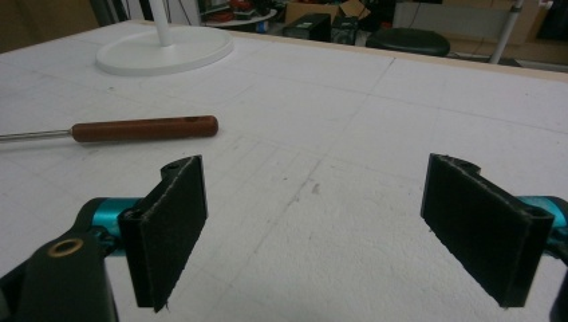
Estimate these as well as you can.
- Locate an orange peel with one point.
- Not in the image.
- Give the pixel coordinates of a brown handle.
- column 144, row 128
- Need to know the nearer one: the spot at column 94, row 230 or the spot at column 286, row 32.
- The spot at column 94, row 230.
